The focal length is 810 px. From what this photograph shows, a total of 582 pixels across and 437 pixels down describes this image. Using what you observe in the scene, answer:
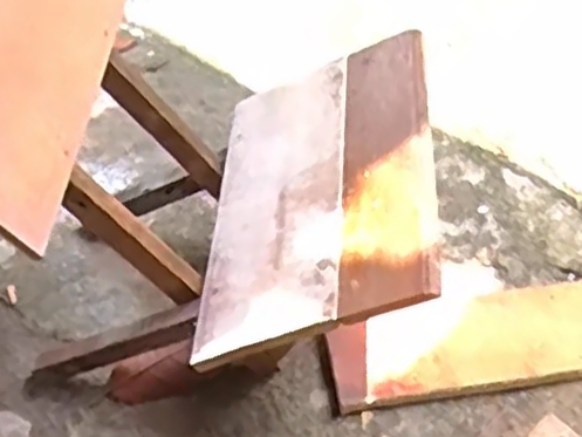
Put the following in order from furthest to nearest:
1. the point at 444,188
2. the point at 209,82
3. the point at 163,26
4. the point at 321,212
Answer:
the point at 163,26
the point at 209,82
the point at 444,188
the point at 321,212

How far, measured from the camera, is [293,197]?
0.771m

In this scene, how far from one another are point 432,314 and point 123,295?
14.06 inches

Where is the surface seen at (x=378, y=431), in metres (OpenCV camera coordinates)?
(0.089, 0.216, 0.818)

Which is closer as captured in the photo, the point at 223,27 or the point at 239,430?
the point at 239,430

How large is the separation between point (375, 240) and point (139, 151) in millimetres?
542

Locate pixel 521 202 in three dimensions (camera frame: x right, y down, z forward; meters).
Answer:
(0.294, -0.021, 1.033)

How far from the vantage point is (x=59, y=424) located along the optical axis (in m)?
0.832

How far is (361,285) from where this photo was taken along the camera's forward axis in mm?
644

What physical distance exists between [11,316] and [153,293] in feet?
0.561

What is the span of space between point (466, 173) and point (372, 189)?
0.391m

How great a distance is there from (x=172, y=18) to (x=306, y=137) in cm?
70.2

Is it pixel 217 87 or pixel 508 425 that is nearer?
pixel 508 425

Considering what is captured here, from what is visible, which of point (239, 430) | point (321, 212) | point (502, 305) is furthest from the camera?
point (502, 305)

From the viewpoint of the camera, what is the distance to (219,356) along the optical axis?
0.682 meters

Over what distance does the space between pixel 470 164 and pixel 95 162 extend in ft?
1.664

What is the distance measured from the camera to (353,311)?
2.075ft

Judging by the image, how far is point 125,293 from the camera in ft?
3.086

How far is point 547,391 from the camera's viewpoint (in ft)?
2.749

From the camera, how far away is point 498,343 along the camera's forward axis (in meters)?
0.859

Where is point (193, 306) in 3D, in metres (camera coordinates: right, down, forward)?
(-0.094, 0.085, 0.776)

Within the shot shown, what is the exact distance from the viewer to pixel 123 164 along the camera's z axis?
1.090 metres
